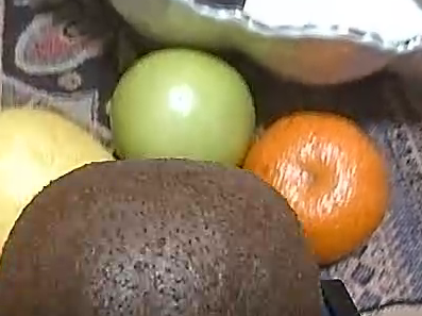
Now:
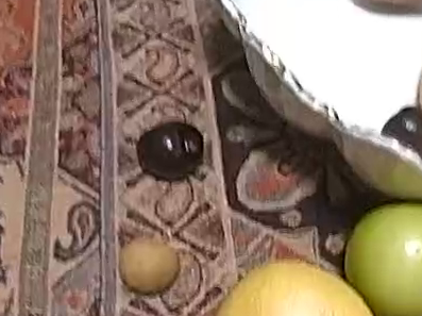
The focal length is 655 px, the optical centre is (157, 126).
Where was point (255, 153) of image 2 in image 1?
[41, 17]
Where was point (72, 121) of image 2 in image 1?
out of view
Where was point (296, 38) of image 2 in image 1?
out of view
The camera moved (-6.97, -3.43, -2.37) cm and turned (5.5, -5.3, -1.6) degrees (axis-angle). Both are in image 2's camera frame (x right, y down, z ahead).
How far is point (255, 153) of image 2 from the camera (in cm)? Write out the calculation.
In image 1: (41, 17)
Lens distortion: small
Corrected for the turn = (41, 17) rotated by (-5.5, 5.3, 1.6) degrees = (106, 79)
Shift in x = 106 - 255 = -149 px
Pixels from centre = 106 - 157 = -51 px
Depth = (focal length · move right - pixels from centre · move ahead) / shift = (655 · (-6.97) - (-51) · (-2.37)) / (-149) = (-4565.35 - 120.87) / (-149) = -4686.22 / (-149) = 31.5 cm
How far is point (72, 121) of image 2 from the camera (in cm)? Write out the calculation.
In image 1: out of view, so can't triangulate
Depth ≈ 32.1 cm
